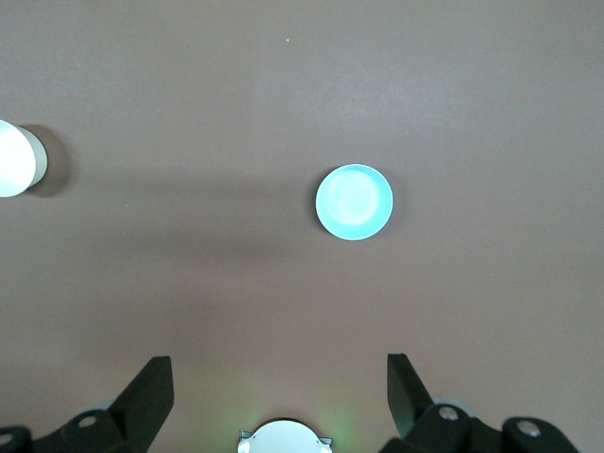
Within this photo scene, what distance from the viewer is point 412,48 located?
550 millimetres

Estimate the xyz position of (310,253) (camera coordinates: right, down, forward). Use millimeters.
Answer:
(11, 44, 634)

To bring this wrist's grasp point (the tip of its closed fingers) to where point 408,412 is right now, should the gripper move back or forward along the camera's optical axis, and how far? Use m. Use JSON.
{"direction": "back", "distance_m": 0.046}

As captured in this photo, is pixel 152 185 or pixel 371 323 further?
pixel 371 323

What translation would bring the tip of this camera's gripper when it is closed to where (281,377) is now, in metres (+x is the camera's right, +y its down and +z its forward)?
(-0.033, 0.227, 0.533)

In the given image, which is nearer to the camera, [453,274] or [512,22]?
[512,22]

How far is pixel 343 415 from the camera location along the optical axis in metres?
0.714

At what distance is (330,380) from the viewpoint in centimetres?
69.5

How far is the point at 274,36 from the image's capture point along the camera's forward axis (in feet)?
1.806

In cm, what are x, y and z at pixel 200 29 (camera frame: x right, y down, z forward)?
(-15.8, -30.1, 55.1)

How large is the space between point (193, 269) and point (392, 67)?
468 mm

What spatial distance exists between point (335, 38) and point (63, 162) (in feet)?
1.598

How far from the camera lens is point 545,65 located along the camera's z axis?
1.805ft

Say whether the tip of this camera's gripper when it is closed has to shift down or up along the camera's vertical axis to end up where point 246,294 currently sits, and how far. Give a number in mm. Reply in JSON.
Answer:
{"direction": "down", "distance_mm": 61}

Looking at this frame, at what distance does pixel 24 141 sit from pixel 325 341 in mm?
589

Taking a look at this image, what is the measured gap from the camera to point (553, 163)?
585 millimetres

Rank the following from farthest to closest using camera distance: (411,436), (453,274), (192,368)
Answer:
(192,368) > (453,274) > (411,436)

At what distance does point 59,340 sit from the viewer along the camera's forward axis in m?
0.688

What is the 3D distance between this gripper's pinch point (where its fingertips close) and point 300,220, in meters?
0.463

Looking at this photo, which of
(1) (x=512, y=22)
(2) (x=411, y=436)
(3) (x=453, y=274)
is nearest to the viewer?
(2) (x=411, y=436)

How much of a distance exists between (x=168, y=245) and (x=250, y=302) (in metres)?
0.176

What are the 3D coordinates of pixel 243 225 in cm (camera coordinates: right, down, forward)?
(-10.5, -0.5, 62.5)

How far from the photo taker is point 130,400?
0.115 m

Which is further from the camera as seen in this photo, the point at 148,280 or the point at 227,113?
the point at 148,280

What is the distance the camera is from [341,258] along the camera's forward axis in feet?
2.083

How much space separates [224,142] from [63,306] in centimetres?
43.2

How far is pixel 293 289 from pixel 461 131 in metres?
0.383
